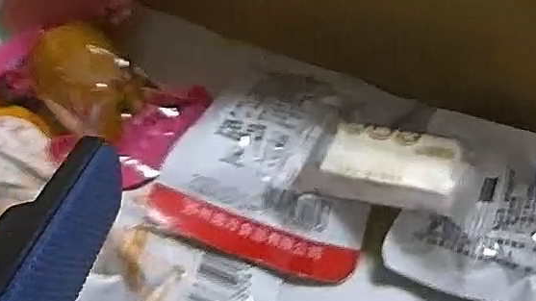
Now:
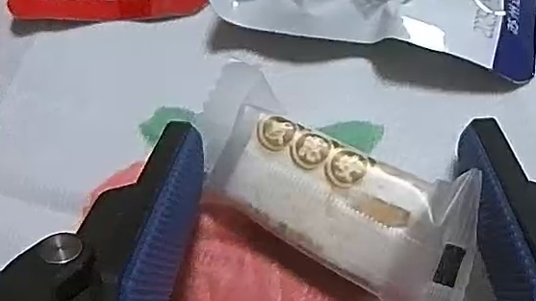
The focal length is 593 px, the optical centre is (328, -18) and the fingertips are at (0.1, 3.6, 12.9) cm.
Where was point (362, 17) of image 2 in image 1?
[507, 284]
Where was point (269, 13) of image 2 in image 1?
[431, 270]
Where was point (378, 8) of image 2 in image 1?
[522, 279]
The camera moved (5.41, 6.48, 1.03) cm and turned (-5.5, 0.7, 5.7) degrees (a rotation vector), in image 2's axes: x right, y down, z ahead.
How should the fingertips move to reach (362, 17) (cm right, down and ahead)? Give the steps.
Match in image 1: (507, 284)
Lens distortion: too large to triangulate
Depth: about 14.2 cm
Right of the camera = (x - centre x) * depth / focal length = (362 - 328) * 14.2 / 593 = 0.8 cm
Down from the camera = (y - centre y) * depth / focal length = (17 - (-18)) * 14.2 / 593 = 0.8 cm
Offset = (right, down, depth) - fingertips = (0.8, 0.8, 14.2) - (0.1, 3.6, 12.9) = (0.7, -2.8, 1.3) cm
Between the fingers? no
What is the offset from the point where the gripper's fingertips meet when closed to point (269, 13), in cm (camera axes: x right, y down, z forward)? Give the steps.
Match in image 1: (431, 270)
Lens distortion: too large to triangulate
Depth: about 14.7 cm
Right of the camera = (x - centre x) * depth / focal length = (269 - 328) * 14.7 / 593 = -1.5 cm
Down from the camera = (y - centre y) * depth / focal length = (13 - (-18)) * 14.7 / 593 = 0.8 cm
Offset = (right, down, depth) - fingertips = (-1.5, 0.8, 14.7) - (0.1, 3.6, 12.9) = (-1.6, -2.8, 1.8) cm
Between the fingers? no
